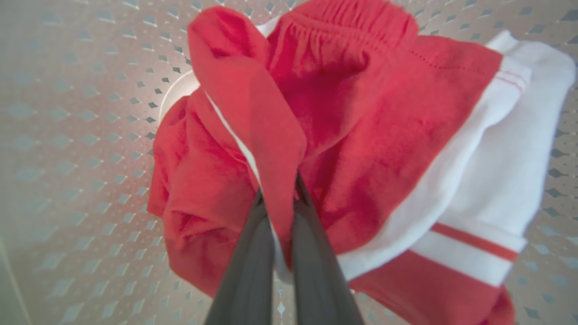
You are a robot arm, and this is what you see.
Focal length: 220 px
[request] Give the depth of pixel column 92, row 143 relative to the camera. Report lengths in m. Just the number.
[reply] 0.109
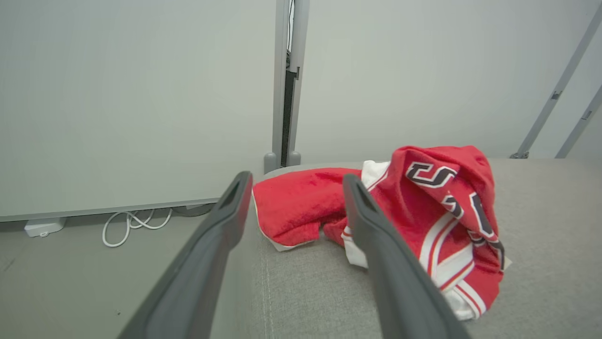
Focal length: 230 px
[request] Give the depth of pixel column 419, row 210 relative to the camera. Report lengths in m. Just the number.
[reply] 0.217
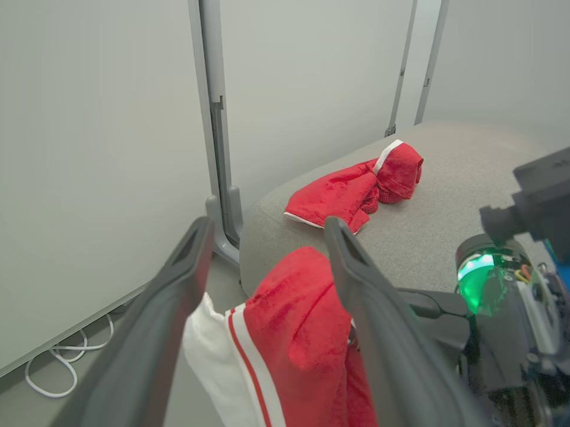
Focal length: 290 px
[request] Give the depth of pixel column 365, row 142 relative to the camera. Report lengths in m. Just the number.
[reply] 1.372
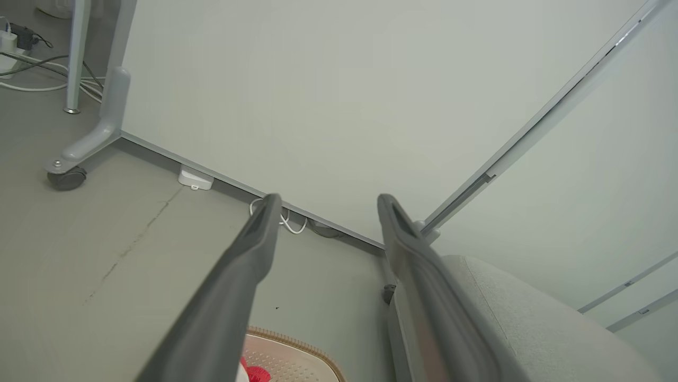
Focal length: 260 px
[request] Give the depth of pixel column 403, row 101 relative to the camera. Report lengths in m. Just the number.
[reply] 0.656
